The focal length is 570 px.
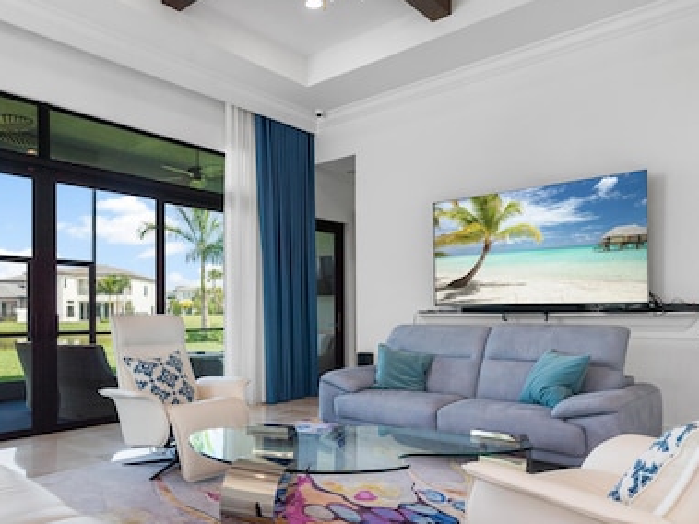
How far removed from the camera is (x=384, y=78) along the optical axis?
5.34 m

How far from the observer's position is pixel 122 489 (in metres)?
2.86

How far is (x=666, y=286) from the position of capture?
13.9ft

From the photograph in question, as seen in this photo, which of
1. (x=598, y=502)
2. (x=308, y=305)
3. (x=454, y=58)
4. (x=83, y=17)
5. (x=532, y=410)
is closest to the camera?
(x=598, y=502)

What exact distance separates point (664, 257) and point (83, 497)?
13.3 feet

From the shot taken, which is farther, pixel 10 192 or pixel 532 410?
pixel 10 192

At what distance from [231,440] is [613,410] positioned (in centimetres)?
203

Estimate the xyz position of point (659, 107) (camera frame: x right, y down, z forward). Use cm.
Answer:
(218, -108, 438)

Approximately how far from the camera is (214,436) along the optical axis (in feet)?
8.81

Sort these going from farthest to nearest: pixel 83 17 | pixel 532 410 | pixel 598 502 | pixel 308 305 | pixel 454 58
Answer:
1. pixel 308 305
2. pixel 454 58
3. pixel 83 17
4. pixel 532 410
5. pixel 598 502

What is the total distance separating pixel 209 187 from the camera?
566cm

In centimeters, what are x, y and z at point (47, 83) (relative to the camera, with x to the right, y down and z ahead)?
(-231, -135, 422)

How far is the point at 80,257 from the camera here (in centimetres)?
453

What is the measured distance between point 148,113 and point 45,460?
3018mm

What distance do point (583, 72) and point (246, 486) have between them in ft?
13.6

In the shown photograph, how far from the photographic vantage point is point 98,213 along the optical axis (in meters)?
4.70

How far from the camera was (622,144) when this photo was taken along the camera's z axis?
14.8 feet

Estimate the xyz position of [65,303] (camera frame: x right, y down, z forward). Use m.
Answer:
(-2.31, 0.33, 4.39)

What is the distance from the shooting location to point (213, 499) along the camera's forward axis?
2.75 metres

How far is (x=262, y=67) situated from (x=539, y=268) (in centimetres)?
286

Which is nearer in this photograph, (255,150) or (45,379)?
(45,379)

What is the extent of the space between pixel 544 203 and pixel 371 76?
1.90m

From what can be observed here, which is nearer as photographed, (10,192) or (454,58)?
(10,192)
